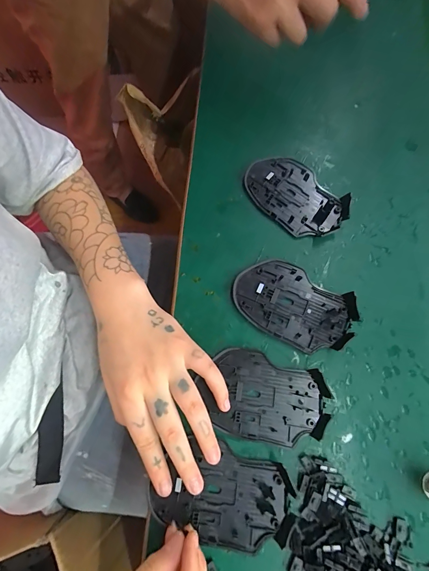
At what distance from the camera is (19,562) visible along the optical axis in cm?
57.3

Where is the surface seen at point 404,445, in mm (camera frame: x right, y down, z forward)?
(163, 138, 250)

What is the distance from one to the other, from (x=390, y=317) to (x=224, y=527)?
0.236m

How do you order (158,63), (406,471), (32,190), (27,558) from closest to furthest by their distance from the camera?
(406,471)
(32,190)
(27,558)
(158,63)

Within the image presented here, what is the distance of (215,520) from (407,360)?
0.219 m

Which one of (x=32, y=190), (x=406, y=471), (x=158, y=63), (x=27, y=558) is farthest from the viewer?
(x=158, y=63)

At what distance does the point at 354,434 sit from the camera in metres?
0.252

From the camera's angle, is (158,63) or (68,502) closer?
(68,502)

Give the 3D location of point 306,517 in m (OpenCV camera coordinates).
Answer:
(0.074, 0.186, 0.233)

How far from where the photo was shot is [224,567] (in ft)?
0.739

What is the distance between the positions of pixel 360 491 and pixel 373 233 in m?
0.241

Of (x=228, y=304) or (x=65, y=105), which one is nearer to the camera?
(x=228, y=304)

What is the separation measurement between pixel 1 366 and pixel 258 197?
11.16 inches

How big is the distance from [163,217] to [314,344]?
0.958 m

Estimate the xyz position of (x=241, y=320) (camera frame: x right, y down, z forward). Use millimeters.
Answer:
(26, 34, 283)

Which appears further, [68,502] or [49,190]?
[68,502]

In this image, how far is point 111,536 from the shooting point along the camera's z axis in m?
0.415

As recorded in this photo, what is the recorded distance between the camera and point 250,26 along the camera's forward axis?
29.8cm

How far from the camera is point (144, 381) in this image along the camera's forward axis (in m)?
0.235

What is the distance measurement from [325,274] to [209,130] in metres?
0.306

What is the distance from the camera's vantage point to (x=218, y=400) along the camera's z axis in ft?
0.810

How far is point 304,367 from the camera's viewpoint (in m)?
0.268

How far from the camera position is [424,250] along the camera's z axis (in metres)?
0.304
